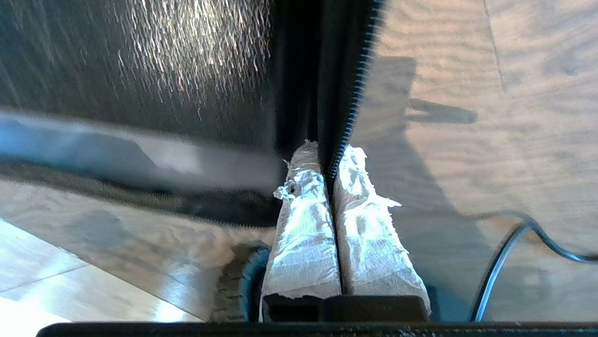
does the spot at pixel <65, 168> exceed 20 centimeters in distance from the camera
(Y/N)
Y.
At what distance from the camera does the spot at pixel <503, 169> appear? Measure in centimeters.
30.5
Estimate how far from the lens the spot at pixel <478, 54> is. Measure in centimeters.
22.3
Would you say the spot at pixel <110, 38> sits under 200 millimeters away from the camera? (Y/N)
N.
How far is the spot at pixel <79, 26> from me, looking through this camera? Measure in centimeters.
24.0
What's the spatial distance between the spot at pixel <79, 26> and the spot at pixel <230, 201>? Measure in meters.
0.232
